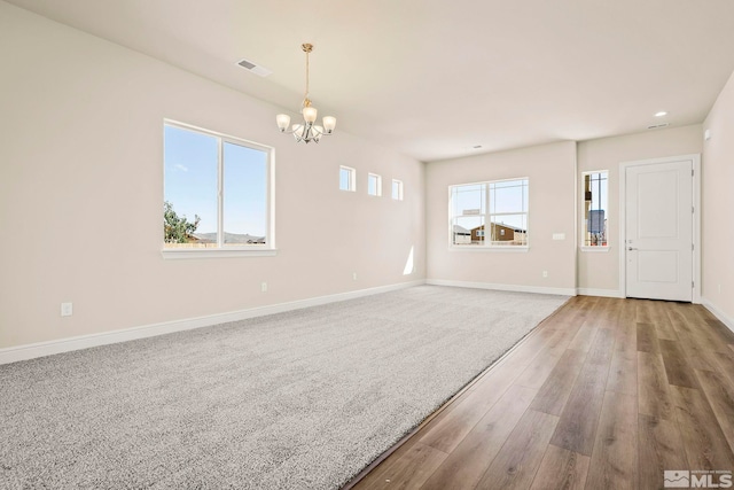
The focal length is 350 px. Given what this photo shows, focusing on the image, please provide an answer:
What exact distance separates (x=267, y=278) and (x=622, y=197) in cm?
642

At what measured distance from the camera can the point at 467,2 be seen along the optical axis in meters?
2.87

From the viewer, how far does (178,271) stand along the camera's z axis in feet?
13.1

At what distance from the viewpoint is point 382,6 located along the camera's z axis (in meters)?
2.89

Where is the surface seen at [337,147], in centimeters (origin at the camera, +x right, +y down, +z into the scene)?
(-52, -172, 614)

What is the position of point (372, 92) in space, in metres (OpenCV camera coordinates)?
(0.07, -2.01, 4.60)

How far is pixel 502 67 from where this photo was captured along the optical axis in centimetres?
391

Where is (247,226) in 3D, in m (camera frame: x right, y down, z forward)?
(-1.66, -0.25, 4.83)

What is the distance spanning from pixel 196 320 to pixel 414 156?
5857mm

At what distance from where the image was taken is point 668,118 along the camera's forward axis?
5.54 m

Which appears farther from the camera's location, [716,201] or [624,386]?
[716,201]

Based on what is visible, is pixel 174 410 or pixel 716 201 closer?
pixel 174 410

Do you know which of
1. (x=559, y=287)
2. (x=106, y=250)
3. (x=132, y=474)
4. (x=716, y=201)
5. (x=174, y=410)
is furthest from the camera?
(x=559, y=287)

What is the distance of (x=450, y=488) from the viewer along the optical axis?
55.5 inches

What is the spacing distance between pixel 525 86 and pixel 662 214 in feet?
12.5

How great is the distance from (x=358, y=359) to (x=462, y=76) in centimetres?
341

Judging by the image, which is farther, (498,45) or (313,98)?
(313,98)

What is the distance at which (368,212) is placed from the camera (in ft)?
22.4

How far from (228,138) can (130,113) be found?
1149 millimetres

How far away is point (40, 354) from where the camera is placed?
3.08 m

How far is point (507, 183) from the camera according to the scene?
758 centimetres

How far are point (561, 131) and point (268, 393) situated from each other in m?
6.40

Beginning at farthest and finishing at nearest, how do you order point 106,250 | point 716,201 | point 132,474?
point 716,201, point 106,250, point 132,474
